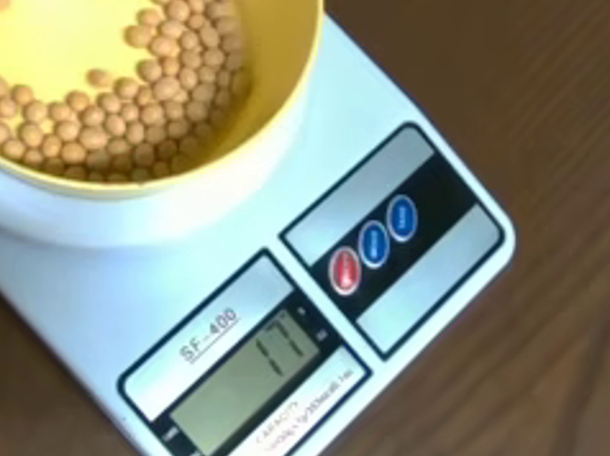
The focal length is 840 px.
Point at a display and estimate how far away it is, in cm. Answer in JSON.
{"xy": [272, 357], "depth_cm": 26.9}
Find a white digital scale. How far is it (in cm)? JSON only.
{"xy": [234, 321], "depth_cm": 26.8}
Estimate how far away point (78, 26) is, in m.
0.26
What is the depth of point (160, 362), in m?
0.26
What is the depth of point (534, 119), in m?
0.33
